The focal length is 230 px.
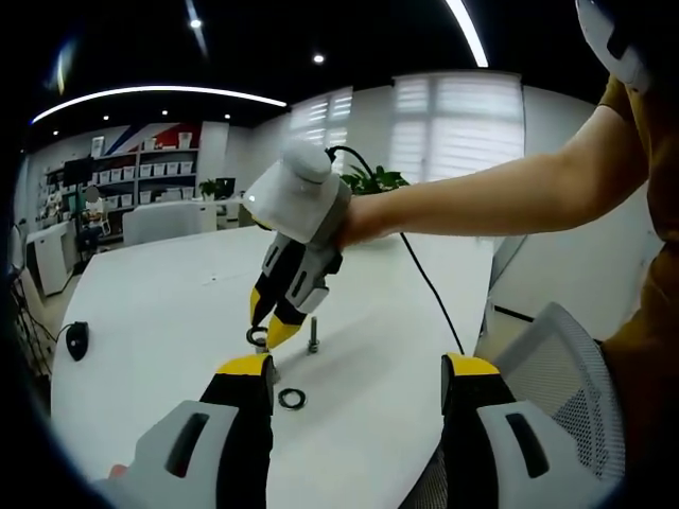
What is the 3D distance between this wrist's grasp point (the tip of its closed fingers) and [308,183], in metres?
0.123

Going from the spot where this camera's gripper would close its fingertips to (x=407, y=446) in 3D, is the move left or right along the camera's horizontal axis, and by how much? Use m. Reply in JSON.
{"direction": "right", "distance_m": 0.059}

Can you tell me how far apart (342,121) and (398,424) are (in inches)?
135.98

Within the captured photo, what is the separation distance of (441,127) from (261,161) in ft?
12.212

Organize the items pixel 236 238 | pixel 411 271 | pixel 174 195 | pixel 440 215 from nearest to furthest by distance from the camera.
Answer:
pixel 440 215 → pixel 411 271 → pixel 236 238 → pixel 174 195

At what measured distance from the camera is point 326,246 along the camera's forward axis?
193mm

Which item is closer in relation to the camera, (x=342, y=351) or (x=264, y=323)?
(x=342, y=351)

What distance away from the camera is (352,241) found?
0.673 ft

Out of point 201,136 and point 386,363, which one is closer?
point 386,363

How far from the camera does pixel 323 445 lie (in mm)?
176

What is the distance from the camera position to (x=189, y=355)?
0.253m

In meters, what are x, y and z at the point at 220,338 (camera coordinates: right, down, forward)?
(-0.219, 0.131, 0.311)

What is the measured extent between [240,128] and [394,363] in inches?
214.59

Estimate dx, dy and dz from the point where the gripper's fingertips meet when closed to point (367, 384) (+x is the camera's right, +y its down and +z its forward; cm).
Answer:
(1.9, 11.2, 15.9)

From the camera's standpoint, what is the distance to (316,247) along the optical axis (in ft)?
0.622

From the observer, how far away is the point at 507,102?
4.797 feet

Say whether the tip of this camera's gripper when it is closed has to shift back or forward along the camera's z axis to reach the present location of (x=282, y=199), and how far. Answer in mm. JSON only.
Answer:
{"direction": "forward", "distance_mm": 37}

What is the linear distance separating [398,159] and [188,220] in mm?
2406

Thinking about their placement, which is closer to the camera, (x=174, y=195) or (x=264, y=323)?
(x=264, y=323)

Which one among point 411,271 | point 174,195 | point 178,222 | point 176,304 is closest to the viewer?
point 176,304

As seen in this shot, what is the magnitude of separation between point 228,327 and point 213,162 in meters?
4.753

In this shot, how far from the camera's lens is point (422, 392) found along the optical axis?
26.1cm

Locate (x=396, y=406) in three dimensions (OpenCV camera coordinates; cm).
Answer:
(5.7, 18.7, 23.8)

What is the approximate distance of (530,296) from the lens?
1677mm

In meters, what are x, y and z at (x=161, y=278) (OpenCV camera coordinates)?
(-0.524, 0.050, 0.454)

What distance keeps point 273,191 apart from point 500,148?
2.426 metres

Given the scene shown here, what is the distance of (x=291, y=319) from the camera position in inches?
8.22
